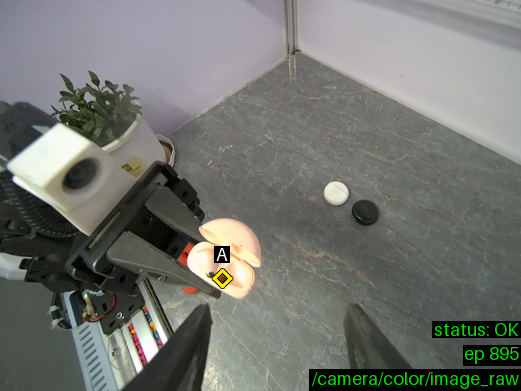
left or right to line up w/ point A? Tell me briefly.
Aligning the TCP with point A requires a shift to the left.
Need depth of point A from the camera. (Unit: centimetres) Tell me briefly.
The camera sees point A at a depth of 14.9 cm.
